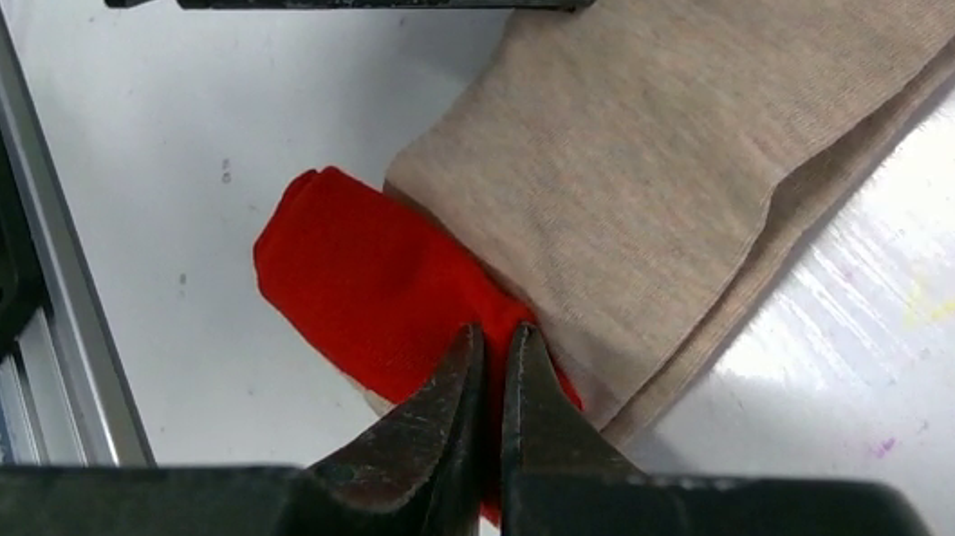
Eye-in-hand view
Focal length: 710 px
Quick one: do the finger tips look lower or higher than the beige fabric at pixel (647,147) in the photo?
lower
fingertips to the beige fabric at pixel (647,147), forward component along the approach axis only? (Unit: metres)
0.03
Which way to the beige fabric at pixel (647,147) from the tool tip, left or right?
right
